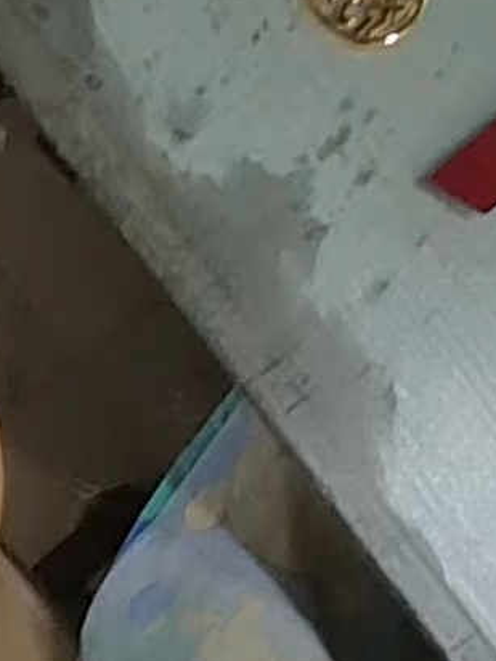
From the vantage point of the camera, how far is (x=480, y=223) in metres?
0.37

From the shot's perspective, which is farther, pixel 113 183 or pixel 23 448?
pixel 23 448

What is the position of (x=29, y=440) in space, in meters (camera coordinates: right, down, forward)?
(-0.228, 0.118, 1.074)

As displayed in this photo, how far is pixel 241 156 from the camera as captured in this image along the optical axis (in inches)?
14.79

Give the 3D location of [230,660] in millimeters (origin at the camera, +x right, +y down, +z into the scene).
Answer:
(-9, 161, 474)

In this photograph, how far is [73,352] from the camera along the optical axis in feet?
3.50

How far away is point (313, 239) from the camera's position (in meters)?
0.37

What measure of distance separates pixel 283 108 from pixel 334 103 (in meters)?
0.02

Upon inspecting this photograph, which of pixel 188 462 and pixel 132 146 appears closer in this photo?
pixel 132 146

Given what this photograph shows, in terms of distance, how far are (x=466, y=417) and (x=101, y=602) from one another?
23.5cm

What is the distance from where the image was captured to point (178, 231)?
0.37 meters

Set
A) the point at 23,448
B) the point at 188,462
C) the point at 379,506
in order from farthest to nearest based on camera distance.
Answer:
the point at 23,448
the point at 188,462
the point at 379,506

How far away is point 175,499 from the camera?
537 mm

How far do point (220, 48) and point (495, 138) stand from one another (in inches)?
4.15

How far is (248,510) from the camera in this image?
19.95 inches

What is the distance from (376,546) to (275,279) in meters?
0.10

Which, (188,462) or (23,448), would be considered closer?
(188,462)

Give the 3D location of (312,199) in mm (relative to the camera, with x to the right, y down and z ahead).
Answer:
(24, -47, 374)

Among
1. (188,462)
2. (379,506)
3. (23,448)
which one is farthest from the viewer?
(23,448)

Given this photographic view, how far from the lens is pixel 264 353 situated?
36.5cm

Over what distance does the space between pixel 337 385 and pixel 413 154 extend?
0.298 feet

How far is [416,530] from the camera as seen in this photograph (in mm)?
356

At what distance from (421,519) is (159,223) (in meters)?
0.14
